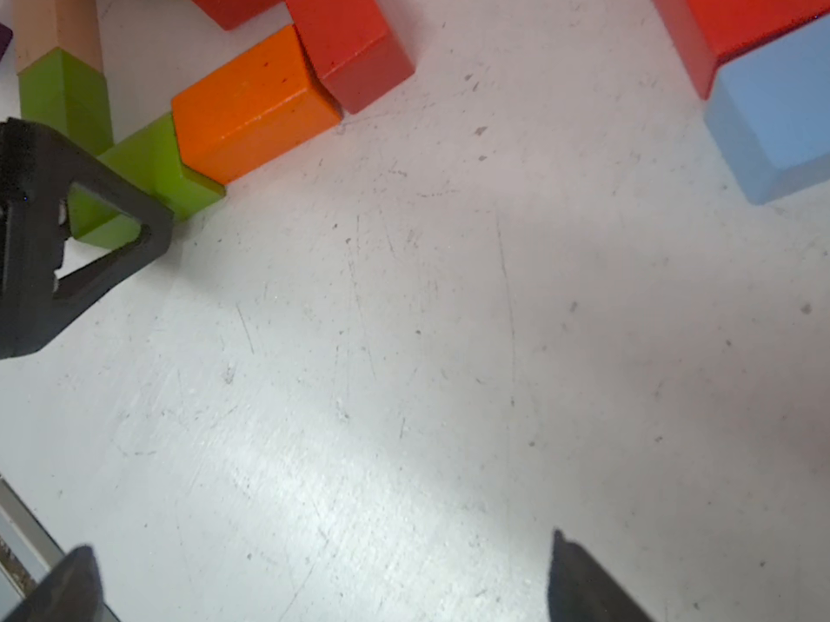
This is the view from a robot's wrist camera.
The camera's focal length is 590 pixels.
* **real length of the orange wooden brick near (255,109):** 61 mm
